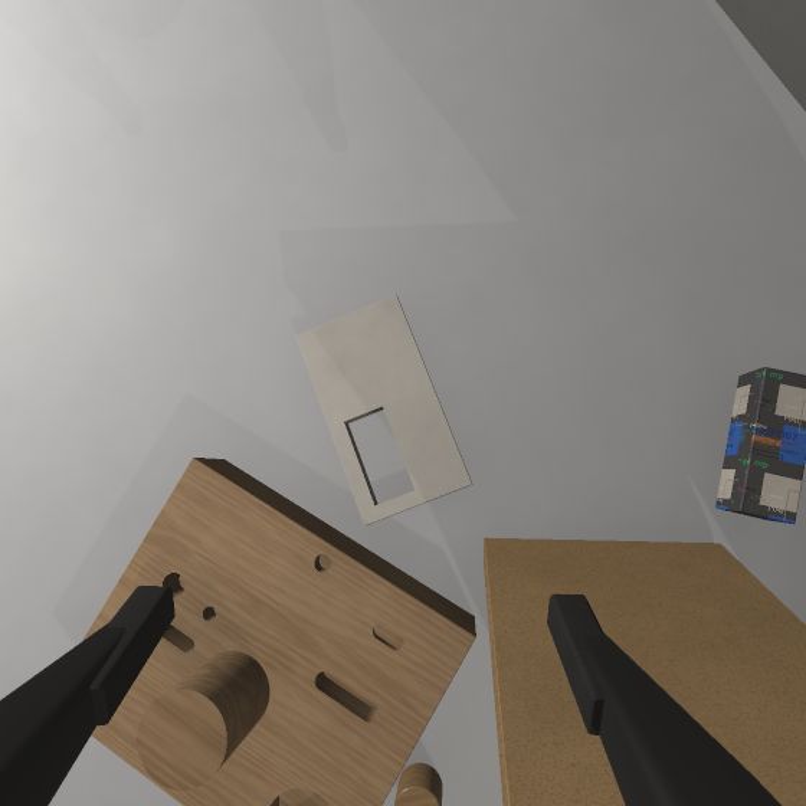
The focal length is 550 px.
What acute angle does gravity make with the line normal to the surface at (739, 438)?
Approx. 90 deg.
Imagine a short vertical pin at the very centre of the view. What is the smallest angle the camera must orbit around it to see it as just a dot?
Approx. 10 deg.
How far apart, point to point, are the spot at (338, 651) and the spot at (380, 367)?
Approx. 0.172 m.
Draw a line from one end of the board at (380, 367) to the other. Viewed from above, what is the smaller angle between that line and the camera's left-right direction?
Approx. 69 deg.
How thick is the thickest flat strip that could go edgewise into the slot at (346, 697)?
Approx. 0.010 m.
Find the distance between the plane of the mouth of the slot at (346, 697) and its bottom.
Approx. 0.019 m.
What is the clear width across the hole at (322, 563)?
Approx. 0.010 m.
